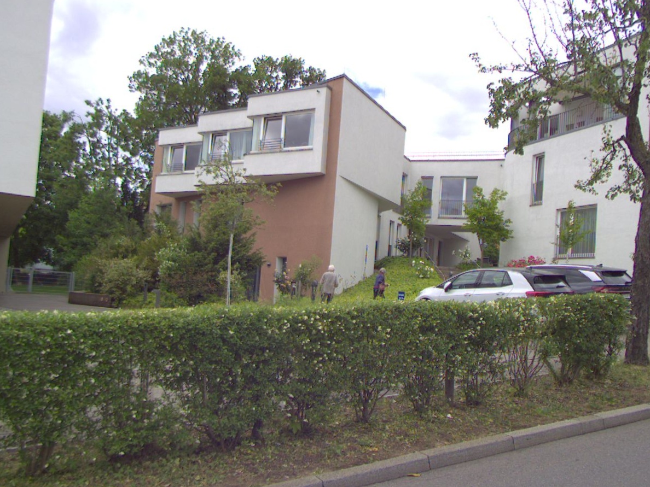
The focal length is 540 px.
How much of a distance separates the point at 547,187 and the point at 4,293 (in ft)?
84.6

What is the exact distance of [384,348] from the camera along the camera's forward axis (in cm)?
509

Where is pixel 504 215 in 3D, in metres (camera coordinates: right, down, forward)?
(9.41, -1.43, 28.71)

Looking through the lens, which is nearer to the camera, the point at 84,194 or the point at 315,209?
the point at 315,209

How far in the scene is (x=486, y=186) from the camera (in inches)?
1339

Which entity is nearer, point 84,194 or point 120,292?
point 120,292

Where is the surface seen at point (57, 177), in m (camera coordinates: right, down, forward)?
(-19.43, -4.57, 38.66)

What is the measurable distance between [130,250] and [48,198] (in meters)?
23.1

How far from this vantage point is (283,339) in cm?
451

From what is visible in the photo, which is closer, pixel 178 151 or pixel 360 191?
pixel 360 191

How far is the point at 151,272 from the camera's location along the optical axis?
23.1 m

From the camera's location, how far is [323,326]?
477cm

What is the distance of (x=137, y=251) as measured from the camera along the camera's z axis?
71.8 feet

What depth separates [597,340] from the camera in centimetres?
706

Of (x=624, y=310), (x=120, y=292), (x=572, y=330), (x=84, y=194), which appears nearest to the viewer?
(x=572, y=330)

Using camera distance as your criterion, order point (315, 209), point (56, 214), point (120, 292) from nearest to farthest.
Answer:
point (120, 292) < point (315, 209) < point (56, 214)

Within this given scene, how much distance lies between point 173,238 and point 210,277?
2377mm

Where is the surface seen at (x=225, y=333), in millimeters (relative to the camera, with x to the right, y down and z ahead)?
(-811, 705, 4327)

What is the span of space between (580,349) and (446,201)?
31159 millimetres

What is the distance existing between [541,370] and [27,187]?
10.5m

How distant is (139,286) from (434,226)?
22.1 meters

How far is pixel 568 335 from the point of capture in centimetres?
661

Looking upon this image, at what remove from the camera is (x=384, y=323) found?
512 centimetres
